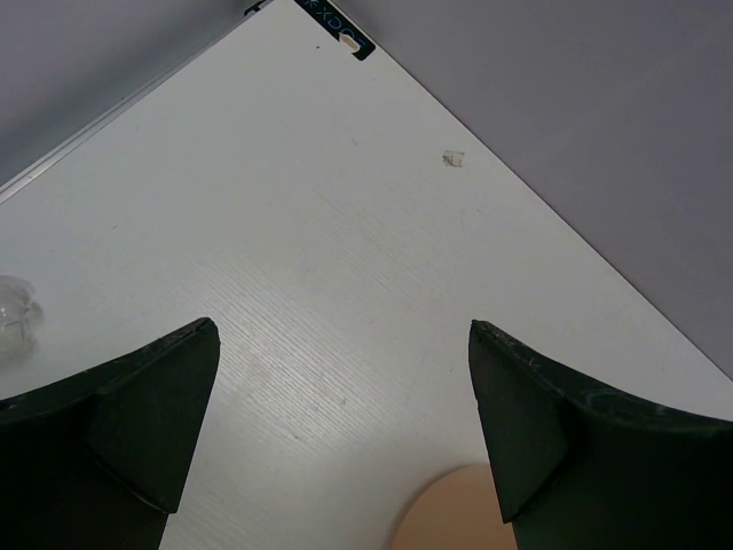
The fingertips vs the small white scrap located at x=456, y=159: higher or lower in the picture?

Lower.

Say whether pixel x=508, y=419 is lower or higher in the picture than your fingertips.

Lower.

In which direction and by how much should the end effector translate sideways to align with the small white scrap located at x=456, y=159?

11.9 cm to the right.

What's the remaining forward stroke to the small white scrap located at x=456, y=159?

Around 36.2 cm.

